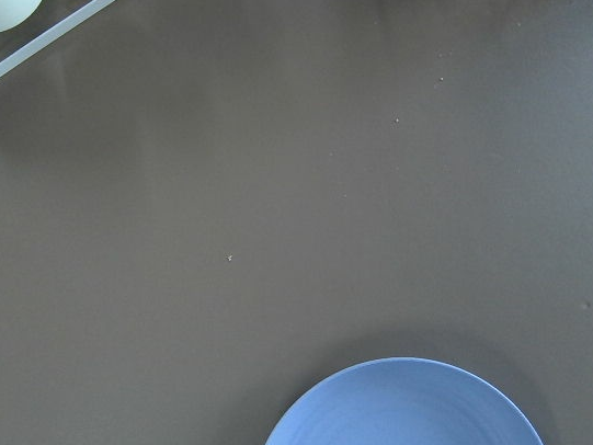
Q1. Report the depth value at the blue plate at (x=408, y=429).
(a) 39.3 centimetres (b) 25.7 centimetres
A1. a

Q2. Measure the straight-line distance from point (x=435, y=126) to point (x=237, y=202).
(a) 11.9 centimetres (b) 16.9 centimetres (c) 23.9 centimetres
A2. b

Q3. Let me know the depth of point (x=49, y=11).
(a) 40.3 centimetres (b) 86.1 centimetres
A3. a

